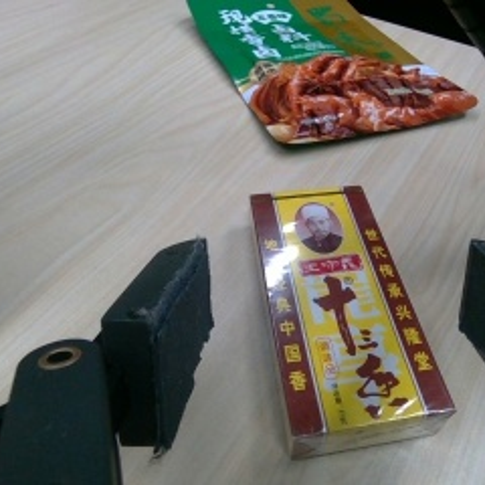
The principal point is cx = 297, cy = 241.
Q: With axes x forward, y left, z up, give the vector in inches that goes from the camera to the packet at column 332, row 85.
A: (12.5, -1.0, 4.4)
